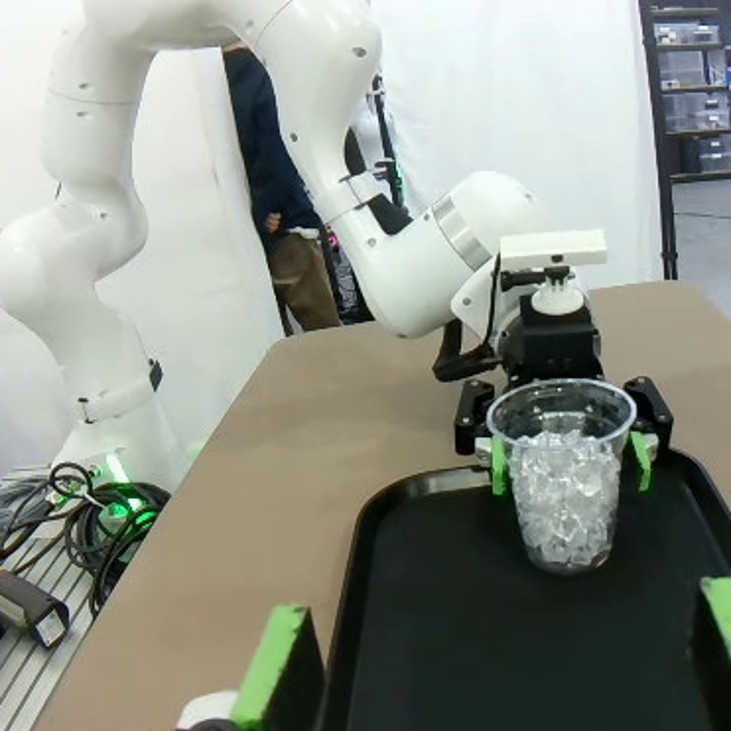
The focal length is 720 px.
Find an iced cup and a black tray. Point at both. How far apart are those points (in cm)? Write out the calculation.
Iced cup: pixel (574, 452), depth: about 39.7 cm
Black tray: pixel (509, 696), depth: about 35.1 cm
Difference across the image: about 13.1 cm
Depth difference = 39.7 - 35.1 = 4.6 cm
Straight-line distance = sqrt(difference across the image^2 + depth difference^2) = sqrt(13.1^2 + 4.6^2) = 13.9 cm
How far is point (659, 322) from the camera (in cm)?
77.3
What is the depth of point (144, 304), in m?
1.925
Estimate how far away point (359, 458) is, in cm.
63.2
